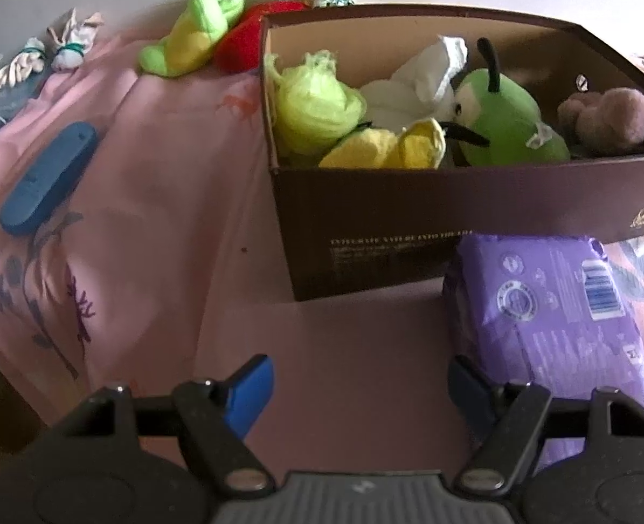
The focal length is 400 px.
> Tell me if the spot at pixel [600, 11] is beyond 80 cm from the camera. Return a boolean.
false
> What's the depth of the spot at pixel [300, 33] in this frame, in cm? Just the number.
29.5
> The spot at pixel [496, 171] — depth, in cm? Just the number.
16.2
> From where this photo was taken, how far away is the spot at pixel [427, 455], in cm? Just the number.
19.3
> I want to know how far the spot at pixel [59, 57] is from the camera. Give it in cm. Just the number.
48.7
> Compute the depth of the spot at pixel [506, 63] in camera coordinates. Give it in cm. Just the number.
33.9
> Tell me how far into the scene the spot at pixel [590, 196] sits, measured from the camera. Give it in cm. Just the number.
18.3
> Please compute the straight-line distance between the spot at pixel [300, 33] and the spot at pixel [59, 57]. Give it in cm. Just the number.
47.8
